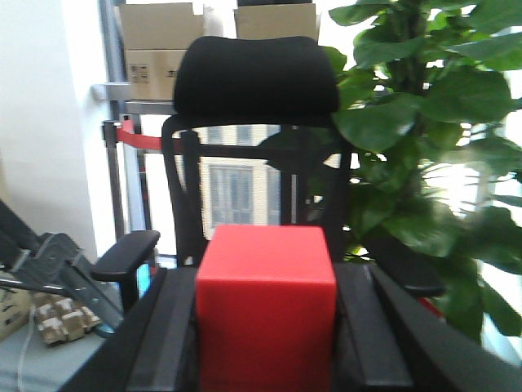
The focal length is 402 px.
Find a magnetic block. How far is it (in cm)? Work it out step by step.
Pixel: (265, 306)
Endpoints: (196, 308), (335, 308)
Size in pixels = 335 - 196 = 139 px
Actual size ~ 3.0 cm
Distance = focal length * actual size / size in pixels = 402 * 3.0 / 139 = 8.7 cm
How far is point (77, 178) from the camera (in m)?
1.723
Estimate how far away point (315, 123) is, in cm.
101.1
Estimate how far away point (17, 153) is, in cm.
172.5
